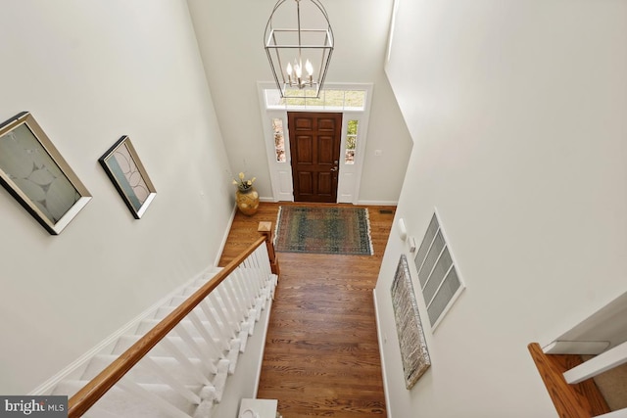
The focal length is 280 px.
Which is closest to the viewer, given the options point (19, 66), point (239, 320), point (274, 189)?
point (19, 66)

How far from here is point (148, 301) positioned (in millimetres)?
2459

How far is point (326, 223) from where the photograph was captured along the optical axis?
15.5 feet

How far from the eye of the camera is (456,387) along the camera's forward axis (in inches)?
55.9

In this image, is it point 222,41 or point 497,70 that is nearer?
point 497,70

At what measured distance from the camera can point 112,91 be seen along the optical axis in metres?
2.00

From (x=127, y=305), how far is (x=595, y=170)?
2746 mm

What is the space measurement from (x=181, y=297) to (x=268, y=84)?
8.90ft

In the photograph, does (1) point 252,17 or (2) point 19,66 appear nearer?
(2) point 19,66

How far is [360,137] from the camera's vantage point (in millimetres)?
4121

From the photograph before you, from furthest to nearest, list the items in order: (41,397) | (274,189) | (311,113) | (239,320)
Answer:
(274,189) > (311,113) > (239,320) > (41,397)

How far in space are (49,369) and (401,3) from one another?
3925 millimetres

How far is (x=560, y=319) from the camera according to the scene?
2.70ft

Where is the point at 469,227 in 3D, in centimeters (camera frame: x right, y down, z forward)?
(75, 9, 136)

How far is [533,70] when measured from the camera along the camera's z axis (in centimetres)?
100

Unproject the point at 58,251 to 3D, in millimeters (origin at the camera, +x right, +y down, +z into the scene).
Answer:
(-1461, 241, 1620)

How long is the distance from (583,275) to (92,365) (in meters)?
2.59

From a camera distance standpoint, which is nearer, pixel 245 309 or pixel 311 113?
pixel 245 309

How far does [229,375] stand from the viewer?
1.88 m

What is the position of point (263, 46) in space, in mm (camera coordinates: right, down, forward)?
(-592, -1907, 3318)

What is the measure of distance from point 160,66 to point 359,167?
2934 mm

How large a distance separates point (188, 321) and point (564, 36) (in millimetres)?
2824

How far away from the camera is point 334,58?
3395 millimetres
